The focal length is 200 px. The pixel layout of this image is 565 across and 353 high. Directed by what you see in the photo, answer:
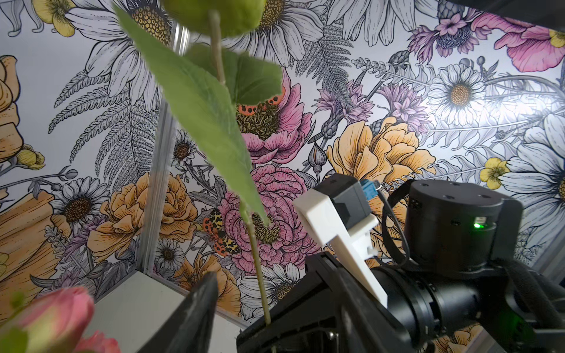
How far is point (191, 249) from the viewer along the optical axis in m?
0.691

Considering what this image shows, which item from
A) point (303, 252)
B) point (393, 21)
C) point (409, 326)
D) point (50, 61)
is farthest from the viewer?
point (303, 252)

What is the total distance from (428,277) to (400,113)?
422mm

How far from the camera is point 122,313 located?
1.820 ft

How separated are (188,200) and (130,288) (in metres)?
0.308

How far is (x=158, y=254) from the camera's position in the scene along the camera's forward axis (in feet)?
2.380

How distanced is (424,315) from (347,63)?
48.9cm

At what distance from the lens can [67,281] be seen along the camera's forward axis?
0.476m

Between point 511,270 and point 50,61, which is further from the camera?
point 50,61

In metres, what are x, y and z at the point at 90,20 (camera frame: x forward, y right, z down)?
(0.351, -0.330, -0.250)

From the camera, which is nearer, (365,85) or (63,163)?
(63,163)

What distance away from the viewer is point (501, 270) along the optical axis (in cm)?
15.7

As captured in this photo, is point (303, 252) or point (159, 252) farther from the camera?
point (159, 252)

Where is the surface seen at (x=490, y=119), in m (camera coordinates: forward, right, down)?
(0.450, 0.488, -0.109)

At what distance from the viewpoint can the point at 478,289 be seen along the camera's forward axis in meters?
0.171

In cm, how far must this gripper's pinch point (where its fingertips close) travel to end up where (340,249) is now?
6.0

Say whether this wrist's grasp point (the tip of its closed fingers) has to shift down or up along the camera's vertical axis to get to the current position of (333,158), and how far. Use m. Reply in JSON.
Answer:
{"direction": "up", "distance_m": 0.082}

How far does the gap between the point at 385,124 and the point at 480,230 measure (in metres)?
0.401

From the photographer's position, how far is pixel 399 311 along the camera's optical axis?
146 millimetres

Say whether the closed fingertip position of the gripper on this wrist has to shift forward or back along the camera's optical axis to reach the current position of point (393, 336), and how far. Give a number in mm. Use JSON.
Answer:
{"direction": "back", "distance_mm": 36}

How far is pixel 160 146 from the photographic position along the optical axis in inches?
23.73

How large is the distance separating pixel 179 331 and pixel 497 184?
69.5 cm

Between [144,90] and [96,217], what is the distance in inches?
12.64

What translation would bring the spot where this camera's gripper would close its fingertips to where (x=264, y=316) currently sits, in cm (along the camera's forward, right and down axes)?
(5.9, -0.9, 5.7)

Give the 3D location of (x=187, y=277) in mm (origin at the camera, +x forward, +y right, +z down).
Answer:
(719, -323, 363)

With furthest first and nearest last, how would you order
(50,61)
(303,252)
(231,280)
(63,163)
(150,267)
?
(150,267), (231,280), (303,252), (63,163), (50,61)

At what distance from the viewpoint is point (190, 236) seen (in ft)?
2.236
